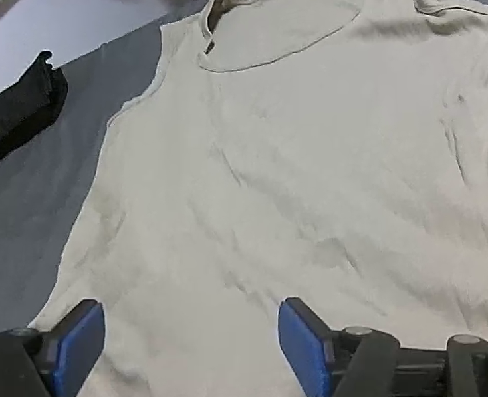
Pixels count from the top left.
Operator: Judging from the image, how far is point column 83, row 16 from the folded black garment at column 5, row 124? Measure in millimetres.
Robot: 860 millimetres.
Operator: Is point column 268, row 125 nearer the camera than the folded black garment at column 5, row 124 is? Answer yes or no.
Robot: Yes.
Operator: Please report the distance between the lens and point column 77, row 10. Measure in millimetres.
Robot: 1301 millimetres.
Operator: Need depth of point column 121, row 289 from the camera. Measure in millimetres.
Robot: 304 millimetres.
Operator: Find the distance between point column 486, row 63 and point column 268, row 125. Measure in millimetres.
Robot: 162 millimetres.
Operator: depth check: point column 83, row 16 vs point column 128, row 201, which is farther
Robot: Point column 83, row 16.
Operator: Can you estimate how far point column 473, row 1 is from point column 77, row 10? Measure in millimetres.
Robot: 1228 millimetres.
